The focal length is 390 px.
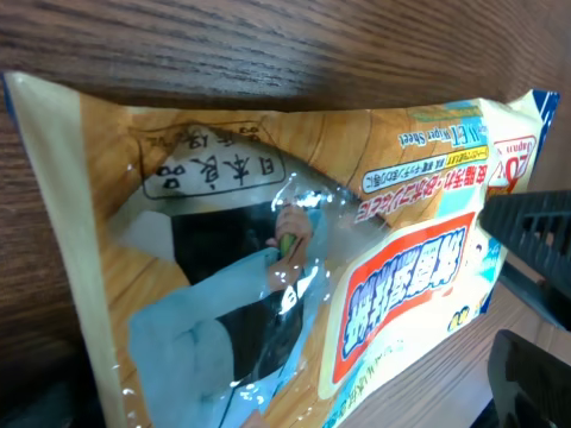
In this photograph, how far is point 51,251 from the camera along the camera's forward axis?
0.083 m

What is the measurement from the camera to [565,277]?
0.451 feet

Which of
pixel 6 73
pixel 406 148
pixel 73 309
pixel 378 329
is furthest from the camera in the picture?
pixel 378 329

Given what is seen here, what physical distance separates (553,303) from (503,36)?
145 millimetres

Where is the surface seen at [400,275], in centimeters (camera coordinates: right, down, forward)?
(4.3, 2.3, 14.1)

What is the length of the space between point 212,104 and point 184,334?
0.056m

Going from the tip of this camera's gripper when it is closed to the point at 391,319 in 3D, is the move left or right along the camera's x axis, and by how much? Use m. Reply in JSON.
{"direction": "right", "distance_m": 0.037}

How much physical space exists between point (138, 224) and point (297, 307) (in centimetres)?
4.9

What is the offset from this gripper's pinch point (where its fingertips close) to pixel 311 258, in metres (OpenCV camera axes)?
(0.002, -0.022, 0.011)

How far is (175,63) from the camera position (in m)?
0.088

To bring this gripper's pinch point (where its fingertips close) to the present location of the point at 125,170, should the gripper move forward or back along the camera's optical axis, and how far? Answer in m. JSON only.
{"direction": "back", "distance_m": 0.018}

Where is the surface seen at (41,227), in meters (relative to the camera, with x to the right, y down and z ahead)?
(-0.049, 0.003, 0.081)

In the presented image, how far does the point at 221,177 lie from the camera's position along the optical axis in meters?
0.084

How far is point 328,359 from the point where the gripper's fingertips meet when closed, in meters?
0.037

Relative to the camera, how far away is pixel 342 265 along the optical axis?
4.57 inches

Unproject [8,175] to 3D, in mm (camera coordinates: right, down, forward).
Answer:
(-51, -7, 74)

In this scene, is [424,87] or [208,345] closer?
[208,345]

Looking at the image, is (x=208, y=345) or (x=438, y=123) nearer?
(x=208, y=345)

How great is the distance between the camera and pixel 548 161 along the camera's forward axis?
12.87 inches

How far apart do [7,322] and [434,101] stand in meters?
0.167

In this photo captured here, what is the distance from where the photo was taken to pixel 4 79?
6.9cm

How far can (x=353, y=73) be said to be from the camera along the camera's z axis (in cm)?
12.8

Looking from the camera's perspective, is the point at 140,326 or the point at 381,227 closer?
the point at 140,326

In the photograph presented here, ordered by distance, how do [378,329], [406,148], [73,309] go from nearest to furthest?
1. [73,309]
2. [406,148]
3. [378,329]

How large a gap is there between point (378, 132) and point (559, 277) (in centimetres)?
9.3

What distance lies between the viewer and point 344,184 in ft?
0.353

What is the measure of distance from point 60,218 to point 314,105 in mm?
77
